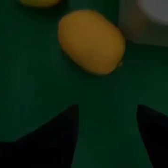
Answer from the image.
From the wrist camera, does the orange citrus @ (92, 43) show up left or right of the gripper?
Looks like left.
How much does the wrist need to advance for the fingertips to be even with the orange citrus @ (92, 43)?
That'd be 0.053m.
tell me up or down in the wrist image to point at the orange citrus @ (92, 43)
Shift up.
